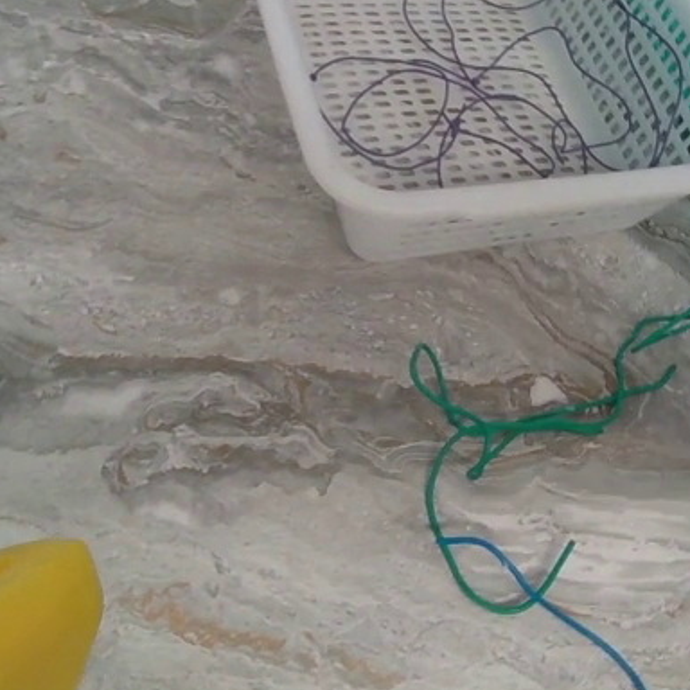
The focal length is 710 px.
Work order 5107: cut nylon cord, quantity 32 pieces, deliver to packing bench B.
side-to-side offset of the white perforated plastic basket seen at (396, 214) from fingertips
Left by 2.1 centimeters
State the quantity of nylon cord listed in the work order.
32 pieces
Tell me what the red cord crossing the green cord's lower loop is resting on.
The cord crossing the green one's lower loop is blue, not red, and it rests on a marble-patterned surface.
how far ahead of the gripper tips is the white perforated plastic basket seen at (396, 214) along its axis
Around 21.7 centimeters
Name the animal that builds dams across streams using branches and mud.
The beaver
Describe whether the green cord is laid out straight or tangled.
Looped and tangled
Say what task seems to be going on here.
Loose cords seem to be getting sorted or put into a basket.
